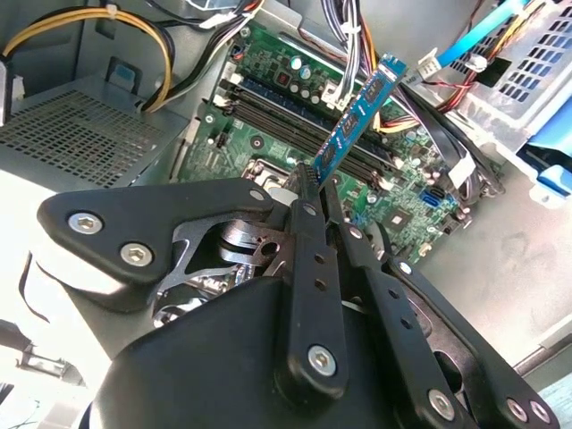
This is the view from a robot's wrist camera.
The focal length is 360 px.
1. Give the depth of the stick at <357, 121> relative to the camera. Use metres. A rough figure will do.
0.15
